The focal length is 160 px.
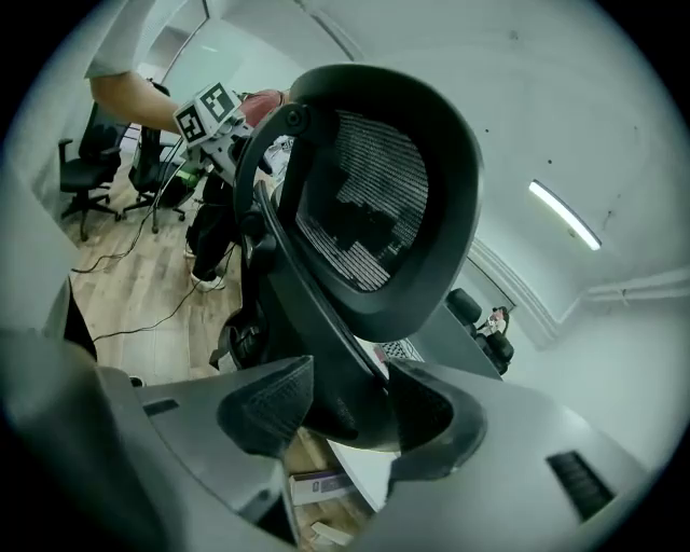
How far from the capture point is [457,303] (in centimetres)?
132.6

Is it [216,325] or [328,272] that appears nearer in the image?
[328,272]

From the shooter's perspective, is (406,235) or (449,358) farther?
(449,358)

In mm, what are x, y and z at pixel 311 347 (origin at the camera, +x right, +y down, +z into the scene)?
(-30, 63, 134)

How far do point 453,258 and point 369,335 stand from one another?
89mm

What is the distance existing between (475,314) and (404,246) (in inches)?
65.22

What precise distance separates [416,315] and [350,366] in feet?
0.208

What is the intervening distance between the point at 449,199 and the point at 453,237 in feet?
0.082

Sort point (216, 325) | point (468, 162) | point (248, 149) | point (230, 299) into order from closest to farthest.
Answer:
point (468, 162), point (248, 149), point (216, 325), point (230, 299)

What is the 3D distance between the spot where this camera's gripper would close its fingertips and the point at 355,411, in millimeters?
56

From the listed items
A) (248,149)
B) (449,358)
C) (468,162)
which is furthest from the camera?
(449,358)

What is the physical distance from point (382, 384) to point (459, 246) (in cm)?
10.8

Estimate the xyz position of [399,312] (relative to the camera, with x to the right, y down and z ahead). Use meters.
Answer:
(0.042, 0.028, 0.121)

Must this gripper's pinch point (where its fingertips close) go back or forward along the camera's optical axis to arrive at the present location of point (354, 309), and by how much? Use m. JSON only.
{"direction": "forward", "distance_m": 0.023}

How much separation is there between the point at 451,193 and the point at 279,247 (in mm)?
140

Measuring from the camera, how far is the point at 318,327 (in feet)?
0.382

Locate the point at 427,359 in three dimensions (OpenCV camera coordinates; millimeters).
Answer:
(390, 402, 681)

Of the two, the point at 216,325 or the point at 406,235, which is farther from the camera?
the point at 216,325

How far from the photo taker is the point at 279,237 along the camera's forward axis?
0.472ft

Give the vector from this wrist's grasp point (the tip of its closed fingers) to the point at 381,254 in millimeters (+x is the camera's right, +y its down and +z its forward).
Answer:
(35, -70, 22)

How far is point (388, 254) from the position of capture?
4.92 inches

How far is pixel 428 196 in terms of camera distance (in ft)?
0.316

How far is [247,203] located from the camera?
0.398 ft

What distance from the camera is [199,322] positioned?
81.7 cm

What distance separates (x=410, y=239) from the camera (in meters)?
0.114

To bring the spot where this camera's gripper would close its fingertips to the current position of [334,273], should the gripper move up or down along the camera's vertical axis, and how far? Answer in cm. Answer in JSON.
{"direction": "up", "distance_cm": 5.5}

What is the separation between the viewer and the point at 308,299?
120 millimetres
